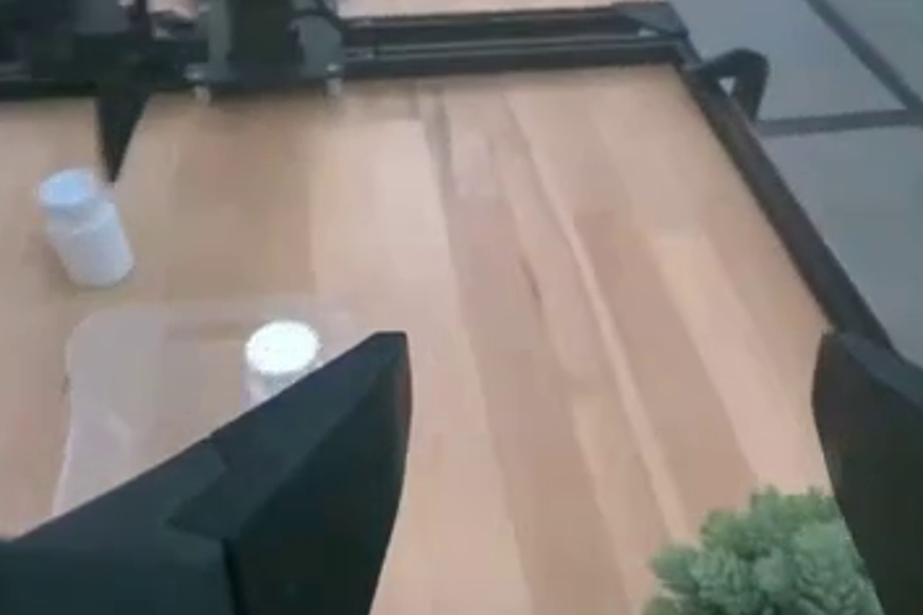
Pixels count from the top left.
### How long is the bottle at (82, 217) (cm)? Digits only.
7.7

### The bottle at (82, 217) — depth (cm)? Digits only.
51.0

